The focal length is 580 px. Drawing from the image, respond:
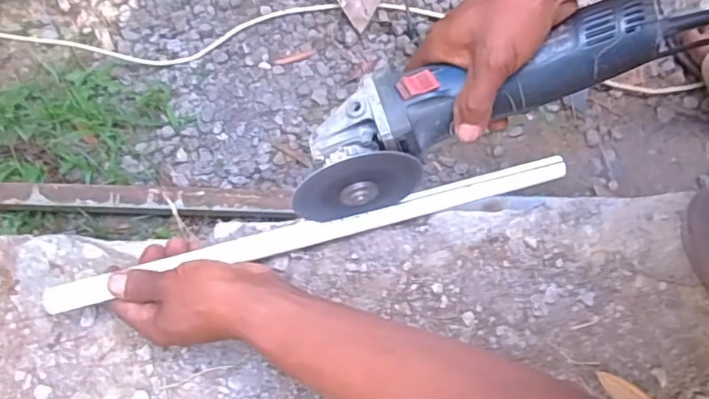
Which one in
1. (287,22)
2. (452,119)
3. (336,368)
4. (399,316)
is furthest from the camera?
(287,22)

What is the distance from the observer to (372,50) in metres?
1.111

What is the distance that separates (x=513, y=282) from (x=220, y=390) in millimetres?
251

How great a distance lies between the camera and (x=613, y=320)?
462mm

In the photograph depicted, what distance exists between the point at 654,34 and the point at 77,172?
92.3cm

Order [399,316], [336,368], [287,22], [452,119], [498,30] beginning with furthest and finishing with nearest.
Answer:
[287,22] > [399,316] > [452,119] > [498,30] > [336,368]

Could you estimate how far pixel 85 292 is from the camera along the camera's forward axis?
0.453 meters

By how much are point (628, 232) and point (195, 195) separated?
26.52 inches

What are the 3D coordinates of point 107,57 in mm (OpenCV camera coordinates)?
(-471, -270, 1111)

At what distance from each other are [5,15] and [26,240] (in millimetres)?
888

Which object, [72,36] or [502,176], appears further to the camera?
[72,36]

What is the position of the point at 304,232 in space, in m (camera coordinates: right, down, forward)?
(-0.041, 0.027, 0.477)

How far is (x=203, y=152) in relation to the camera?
103.5 centimetres

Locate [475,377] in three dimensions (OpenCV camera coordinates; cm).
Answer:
(6.6, 9.7, 31.8)

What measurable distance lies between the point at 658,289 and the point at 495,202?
50.5 cm

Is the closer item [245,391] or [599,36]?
[599,36]

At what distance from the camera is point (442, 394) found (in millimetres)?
313

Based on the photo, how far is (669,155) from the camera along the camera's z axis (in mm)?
1035

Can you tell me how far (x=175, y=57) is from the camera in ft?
3.641

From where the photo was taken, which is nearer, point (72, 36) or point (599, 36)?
point (599, 36)

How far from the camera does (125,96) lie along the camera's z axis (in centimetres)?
107.3

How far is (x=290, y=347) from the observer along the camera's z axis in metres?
0.368

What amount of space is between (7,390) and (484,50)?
456 millimetres
